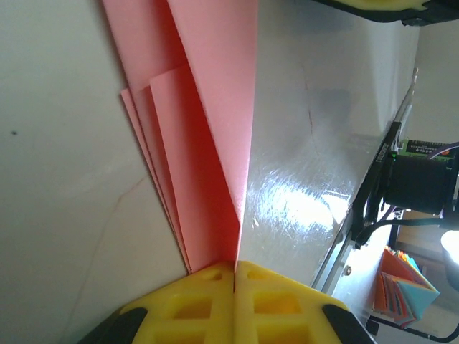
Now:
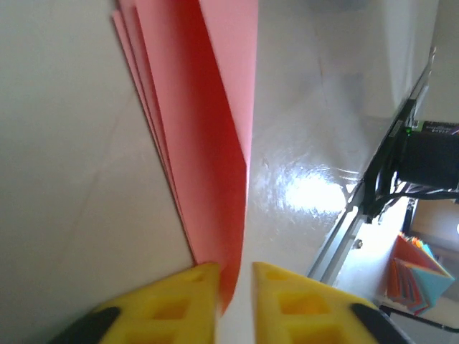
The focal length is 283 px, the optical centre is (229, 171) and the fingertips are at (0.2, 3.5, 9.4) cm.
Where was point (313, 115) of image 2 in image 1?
[303, 164]
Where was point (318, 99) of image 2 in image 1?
[308, 149]
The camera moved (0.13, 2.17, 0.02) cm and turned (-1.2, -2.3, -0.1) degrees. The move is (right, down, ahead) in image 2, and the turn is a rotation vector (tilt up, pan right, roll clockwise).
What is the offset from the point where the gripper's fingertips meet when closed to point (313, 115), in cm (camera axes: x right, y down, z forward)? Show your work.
Match in image 1: (303, 164)
Lens distortion: small
Without the rotation = (303, 164) rotated by (1.2, 2.3, 0.1) degrees = (315, 158)
Shift in y = 158 - 115 = 43 px
Pixels from centre = 158 - 171 = -13 px
Depth = (focal length * move down - pixels from centre * move ahead) / shift = (283 * 2.17 - (-13) * 0.02) / 43 = (614.11 - (-0.26)) / 43 = 614.37 / 43 = 14.3 cm
Right of the camera = (x - centre x) * depth / focal length = (313 - 229) * 14.3 / 283 = 4.2 cm
Down from the camera = (y - centre y) * depth / focal length = (115 - 171) * 14.3 / 283 = -2.8 cm
Offset = (right, down, depth) - fingertips = (4.2, -2.8, 14.3) - (0.2, 3.5, 9.4) = (4.0, -6.3, 4.9) cm
If I closed now, would that point be between the fingertips? no
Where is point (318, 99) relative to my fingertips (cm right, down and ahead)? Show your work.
Match in image 1: (308, 149)
Lens distortion: small
Without the rotation = (308, 149) rotated by (1.2, 2.3, 0.1) degrees = (321, 143)
Shift in y = 143 - 99 = 44 px
Pixels from centre = 143 - 171 = -28 px
Depth = (focal length * move down - pixels from centre * move ahead) / shift = (283 * 2.17 - (-28) * 0.02) / 44 = (614.11 - (-0.56)) / 44 = 614.67 / 44 = 14.0 cm
Right of the camera = (x - centre x) * depth / focal length = (318 - 229) * 14.0 / 283 = 4.4 cm
Down from the camera = (y - centre y) * depth / focal length = (99 - 171) * 14.0 / 283 = -3.6 cm
Offset = (right, down, depth) - fingertips = (4.4, -3.6, 14.0) - (0.2, 3.5, 9.4) = (4.2, -7.1, 4.6) cm
If I closed now, would that point be between the fingertips? no
